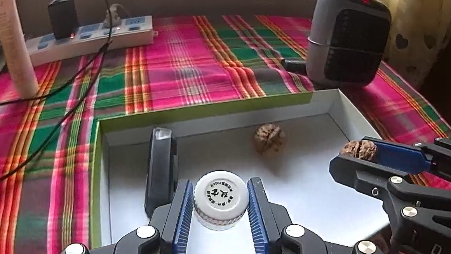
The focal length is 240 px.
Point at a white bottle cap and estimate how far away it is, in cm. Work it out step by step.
Pixel: (220, 194)
Edge pixels: (221, 170), (221, 229)
Size in pixels = 229 - 170 = 59 px
True size ≈ 2.9 cm
Depth = focal length × true size / size in pixels = 240 × 2.9 / 59 = 11.8 cm
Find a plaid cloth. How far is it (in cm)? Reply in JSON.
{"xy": [200, 60], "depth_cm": 32.2}
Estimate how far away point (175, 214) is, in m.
0.089
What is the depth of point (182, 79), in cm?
28.0
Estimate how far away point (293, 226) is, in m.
0.079
